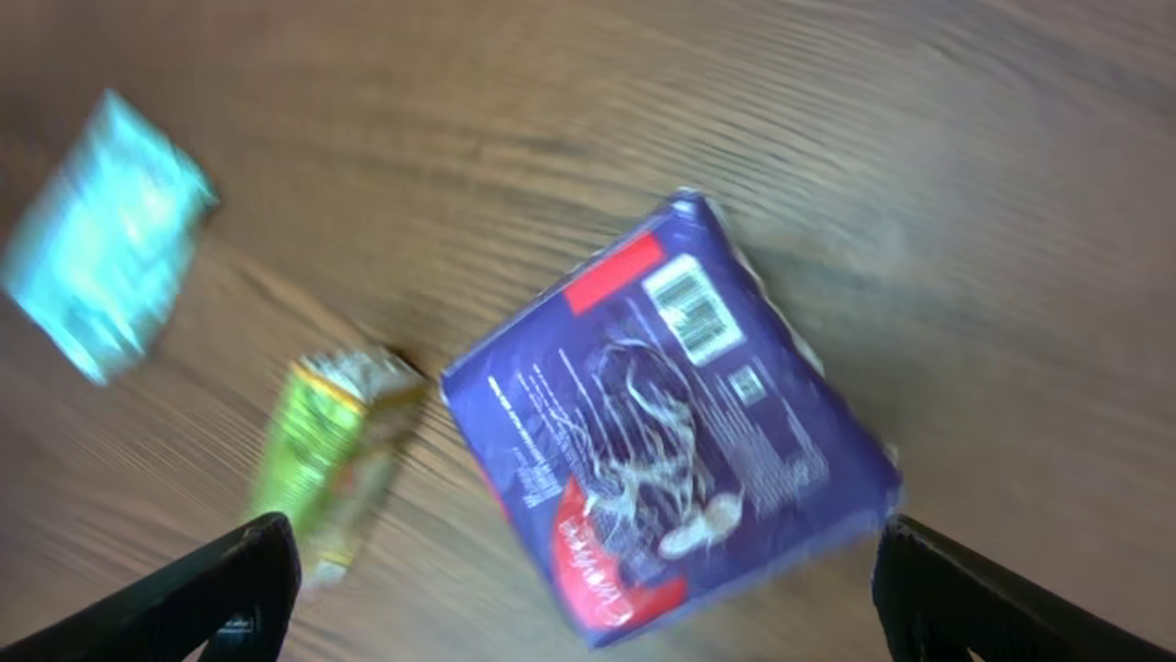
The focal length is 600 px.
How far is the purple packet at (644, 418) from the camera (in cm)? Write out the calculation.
Real span ≈ 11.7 cm
Endpoints: (551, 287), (756, 577)
Apparent span = √((756 - 551)² + (577 - 287)²) = 355 px
Distance = focal length × real span / apparent span = 600 × 11.7 / 355 = 19.8 cm
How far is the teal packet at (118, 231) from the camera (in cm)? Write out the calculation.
Real span ≈ 12.3 cm
Endpoints: (50, 335), (173, 148)
Apparent span = √((173 - 50)² + (335 - 148)²) = 224 px
Distance = focal length × real span / apparent span = 600 × 12.3 / 224 = 32.9 cm
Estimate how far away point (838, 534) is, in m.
0.18
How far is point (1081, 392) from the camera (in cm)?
21.3
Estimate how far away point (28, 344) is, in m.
0.39
